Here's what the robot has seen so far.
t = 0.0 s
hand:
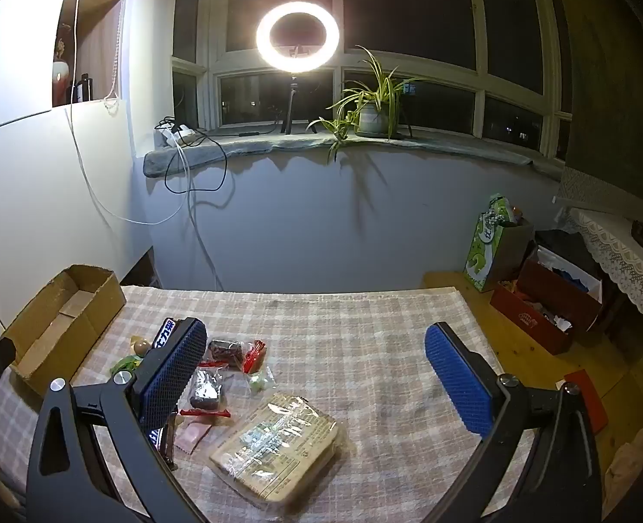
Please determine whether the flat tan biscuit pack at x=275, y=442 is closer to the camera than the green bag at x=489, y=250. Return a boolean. true
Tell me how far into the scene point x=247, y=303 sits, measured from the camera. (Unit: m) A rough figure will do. 0.41 m
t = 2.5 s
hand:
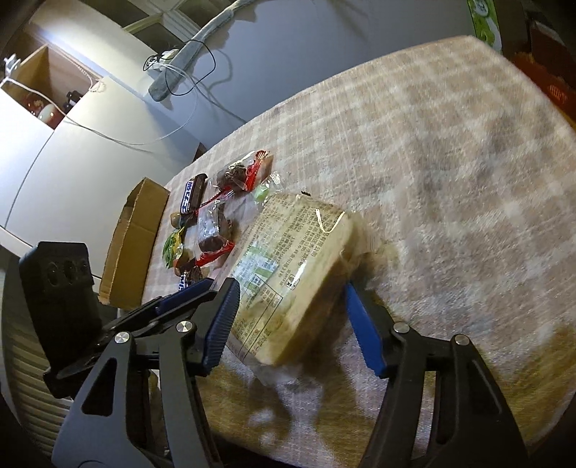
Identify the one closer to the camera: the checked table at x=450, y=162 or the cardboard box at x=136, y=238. the checked table
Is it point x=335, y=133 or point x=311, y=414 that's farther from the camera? point x=335, y=133
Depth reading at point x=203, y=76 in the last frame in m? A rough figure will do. 0.57 m
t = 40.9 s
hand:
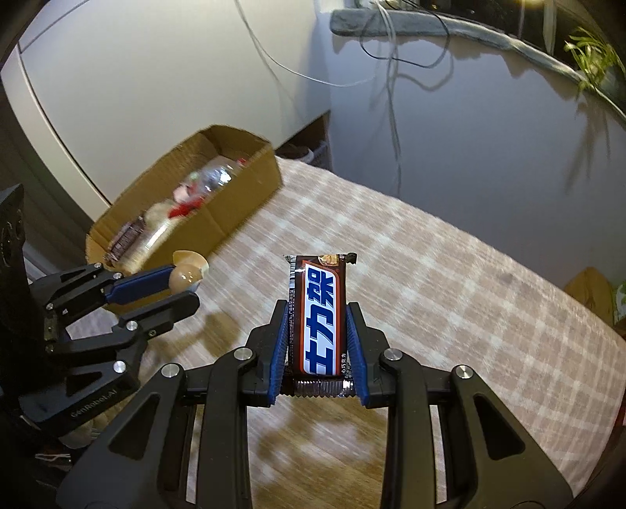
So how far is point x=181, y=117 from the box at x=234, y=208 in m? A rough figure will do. 0.26 m
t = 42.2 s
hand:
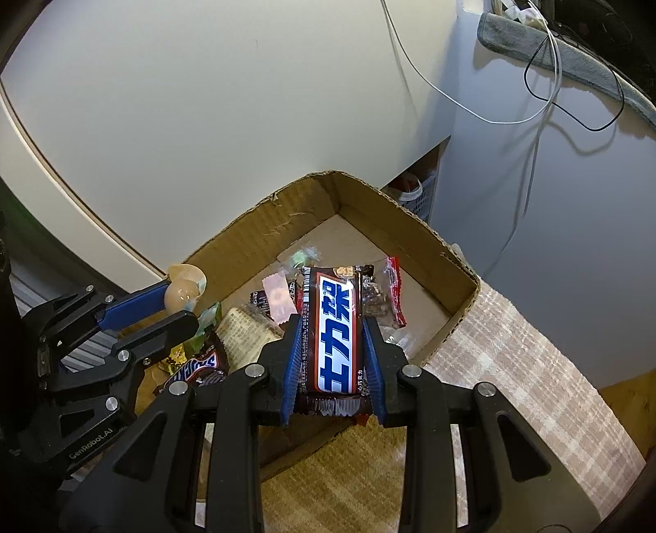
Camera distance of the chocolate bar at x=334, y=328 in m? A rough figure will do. 0.11 m
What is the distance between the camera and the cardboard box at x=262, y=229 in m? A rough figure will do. 0.22 m
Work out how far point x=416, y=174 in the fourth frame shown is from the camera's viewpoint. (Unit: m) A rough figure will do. 0.62 m
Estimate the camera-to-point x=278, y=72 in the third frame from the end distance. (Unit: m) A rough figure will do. 0.57 m
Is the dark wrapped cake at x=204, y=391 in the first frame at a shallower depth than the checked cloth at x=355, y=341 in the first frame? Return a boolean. true
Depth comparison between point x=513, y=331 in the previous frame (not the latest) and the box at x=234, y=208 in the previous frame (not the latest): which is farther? the box at x=234, y=208 in the previous frame (not the latest)
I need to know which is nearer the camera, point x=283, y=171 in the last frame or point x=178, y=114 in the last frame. point x=178, y=114 in the last frame
